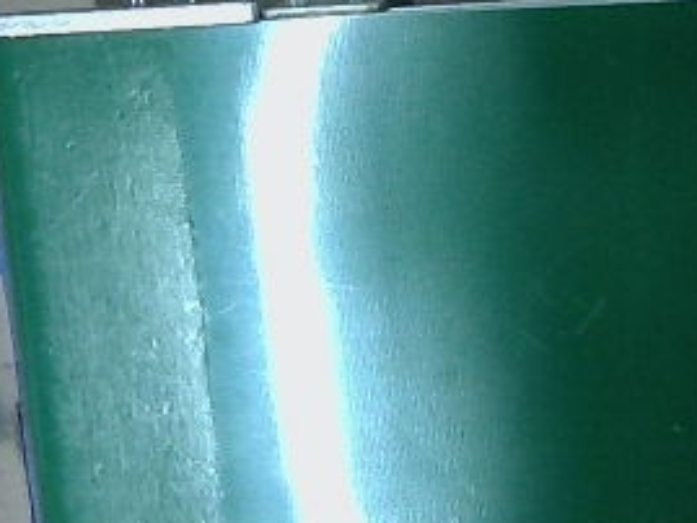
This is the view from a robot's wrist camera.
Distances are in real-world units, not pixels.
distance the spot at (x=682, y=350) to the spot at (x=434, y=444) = 0.076 meters.
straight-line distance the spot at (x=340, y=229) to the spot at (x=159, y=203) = 0.051 meters.
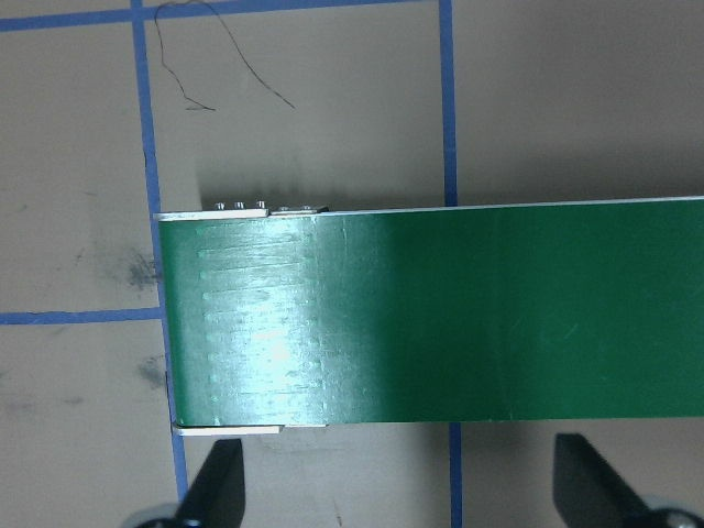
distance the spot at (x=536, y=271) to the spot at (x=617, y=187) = 0.120 meters.
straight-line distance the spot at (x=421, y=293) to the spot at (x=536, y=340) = 0.086 meters.
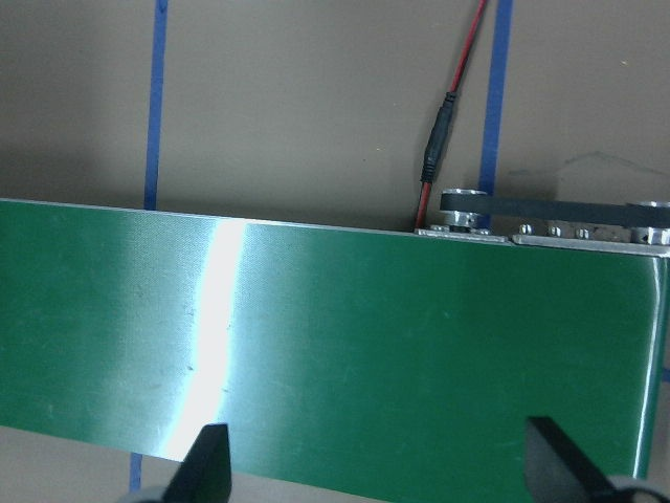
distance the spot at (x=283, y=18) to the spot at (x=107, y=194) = 0.185 meters.
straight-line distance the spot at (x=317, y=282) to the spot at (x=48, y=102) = 0.270 meters.
